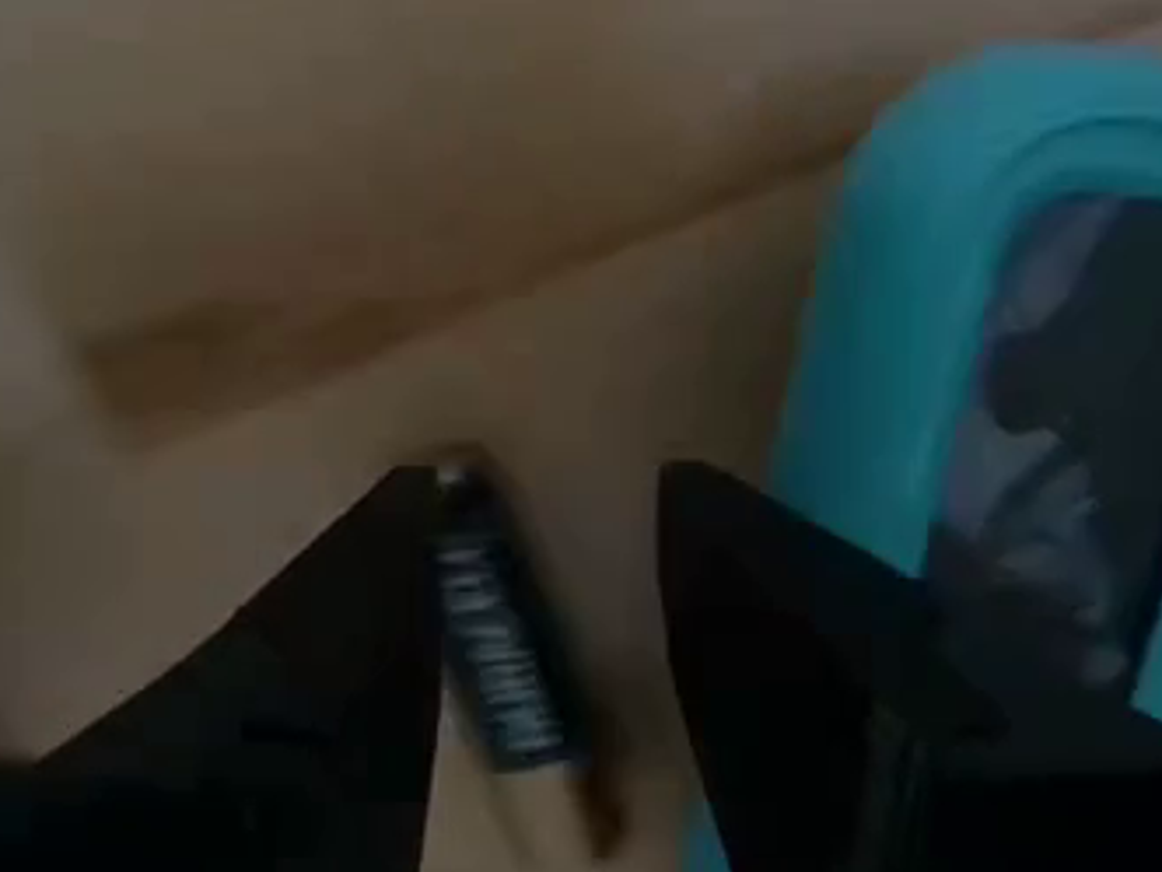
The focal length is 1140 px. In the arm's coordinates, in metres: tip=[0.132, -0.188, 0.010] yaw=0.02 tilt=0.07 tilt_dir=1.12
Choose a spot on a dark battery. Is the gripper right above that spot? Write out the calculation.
Dark battery: at (495, 663)
Spot straight below the gripper: (515, 438)
Gap right in the picture ≈ -0.003 m
Gap up in the picture ≈ -0.026 m
Picture right, in the arm's axes = (cos(yaw), sin(yaw)) = (cos(0.02), sin(0.02)) = (1.000, 0.020)
Picture up, in the arm's axes = (-sin(yaw), cos(yaw)) = (-0.020, 1.000)
Move = gap right × picture right + gap up × picture up = -0.003 × (1.000, 0.020) + (-0.026) × (-0.020, 1.000) = (-0.002, -0.026) m
Goal = tip + move = (0.132, -0.188) + (-0.002, -0.026) = (0.130, -0.214) m
Length of the move = √((-0.002)² + (-0.026)²) = 0.026 m
Lined up (within 0.02 m)? 0.026 ≥ 0.02, so no
